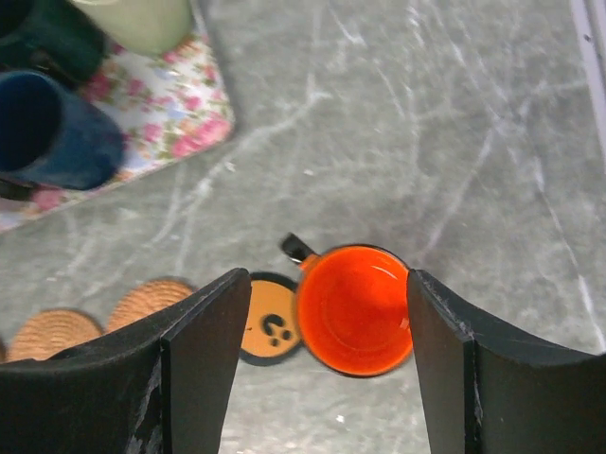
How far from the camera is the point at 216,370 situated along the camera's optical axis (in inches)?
4.49

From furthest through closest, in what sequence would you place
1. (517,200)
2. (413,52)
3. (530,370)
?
(413,52) → (517,200) → (530,370)

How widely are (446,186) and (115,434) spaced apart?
340 millimetres

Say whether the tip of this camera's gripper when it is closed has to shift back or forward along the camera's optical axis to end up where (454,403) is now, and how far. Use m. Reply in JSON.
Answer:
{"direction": "back", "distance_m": 0.066}

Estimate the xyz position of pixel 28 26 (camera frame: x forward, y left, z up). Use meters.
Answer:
(0.362, 0.227, 0.167)

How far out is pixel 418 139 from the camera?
1.218 feet

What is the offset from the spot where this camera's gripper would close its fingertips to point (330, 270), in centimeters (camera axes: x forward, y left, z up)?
(14.1, -1.1, -1.3)

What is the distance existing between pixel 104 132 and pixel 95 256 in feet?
0.394

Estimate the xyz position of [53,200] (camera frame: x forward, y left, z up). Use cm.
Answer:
(43.4, 24.7, 2.7)

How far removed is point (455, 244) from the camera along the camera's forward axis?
0.351 meters

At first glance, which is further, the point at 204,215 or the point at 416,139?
the point at 204,215

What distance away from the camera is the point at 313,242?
37.8cm

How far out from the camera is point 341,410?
0.352 meters

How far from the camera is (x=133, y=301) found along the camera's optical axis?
1.311 ft

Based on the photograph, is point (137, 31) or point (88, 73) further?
point (88, 73)

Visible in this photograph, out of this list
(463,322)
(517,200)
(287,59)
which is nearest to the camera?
(463,322)

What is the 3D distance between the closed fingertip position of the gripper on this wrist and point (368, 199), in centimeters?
23.4

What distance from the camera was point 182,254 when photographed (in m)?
0.402

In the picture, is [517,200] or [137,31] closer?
[517,200]

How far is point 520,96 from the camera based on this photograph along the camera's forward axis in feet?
1.174

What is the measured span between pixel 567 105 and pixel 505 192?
0.100 meters

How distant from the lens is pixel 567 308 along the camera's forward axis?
0.325 metres

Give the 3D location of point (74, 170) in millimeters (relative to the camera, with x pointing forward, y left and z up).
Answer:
(376, 198, 49)

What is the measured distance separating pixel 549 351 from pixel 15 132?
44.8 cm

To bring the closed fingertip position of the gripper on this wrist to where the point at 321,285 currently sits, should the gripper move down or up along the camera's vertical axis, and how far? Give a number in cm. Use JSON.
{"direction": "down", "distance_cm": 2.3}

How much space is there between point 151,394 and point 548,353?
71 mm

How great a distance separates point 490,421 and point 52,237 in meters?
0.462
